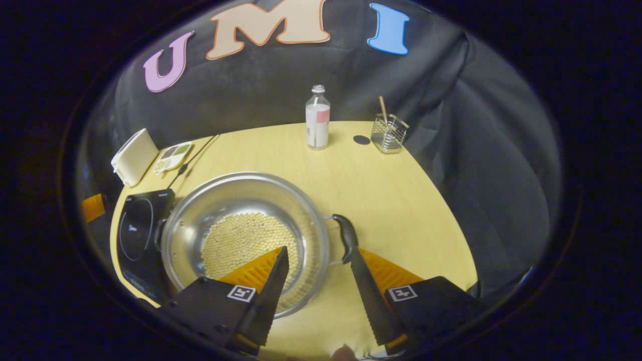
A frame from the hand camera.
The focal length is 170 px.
Question: Is distance camera to the point at (280,110) smaller than 60 cm?
Answer: Yes

Question: Depth order question: does the point at (364,275) come after the point at (410,123) going away from the camera?
Answer: No

Question: What's the z-distance of the point at (280,167) from the camera?
Answer: 38.3 cm

Question: need distance the point at (410,123) to the point at (280,167)
Answer: 61.0 cm

